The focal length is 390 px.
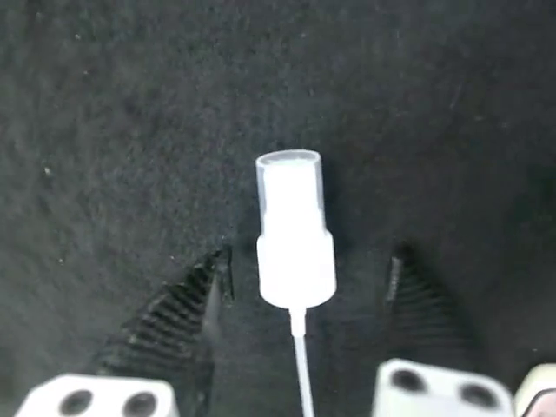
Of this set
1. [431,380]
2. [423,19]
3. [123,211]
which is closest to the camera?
[431,380]

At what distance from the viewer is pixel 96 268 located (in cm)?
12.8

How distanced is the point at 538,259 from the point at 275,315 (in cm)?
8.7

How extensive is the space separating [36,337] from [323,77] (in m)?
0.130

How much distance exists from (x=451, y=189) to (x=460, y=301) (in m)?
0.041

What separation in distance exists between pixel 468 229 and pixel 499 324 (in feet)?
0.132

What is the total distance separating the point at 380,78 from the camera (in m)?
0.105

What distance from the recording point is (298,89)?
0.106 meters

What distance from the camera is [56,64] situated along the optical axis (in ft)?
0.340

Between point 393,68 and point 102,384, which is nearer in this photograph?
point 102,384

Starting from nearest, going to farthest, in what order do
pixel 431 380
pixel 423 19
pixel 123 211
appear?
pixel 431 380 → pixel 423 19 → pixel 123 211

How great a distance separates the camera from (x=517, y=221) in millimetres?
121

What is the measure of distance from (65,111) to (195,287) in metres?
0.060

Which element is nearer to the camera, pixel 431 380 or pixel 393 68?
pixel 431 380

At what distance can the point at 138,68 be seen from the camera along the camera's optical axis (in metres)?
0.104

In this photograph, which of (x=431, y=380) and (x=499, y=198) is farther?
(x=499, y=198)

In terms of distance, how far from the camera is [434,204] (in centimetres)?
11.9

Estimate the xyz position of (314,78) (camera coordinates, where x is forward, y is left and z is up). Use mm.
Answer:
(105, -11, 33)

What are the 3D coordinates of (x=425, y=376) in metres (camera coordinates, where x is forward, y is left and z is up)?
(0.076, -0.029, -0.033)

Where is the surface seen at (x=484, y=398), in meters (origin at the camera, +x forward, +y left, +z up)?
(0.073, -0.039, -0.036)

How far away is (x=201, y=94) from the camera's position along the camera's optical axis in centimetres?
10.7

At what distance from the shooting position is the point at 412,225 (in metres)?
0.122

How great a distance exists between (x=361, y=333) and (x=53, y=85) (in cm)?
12.2
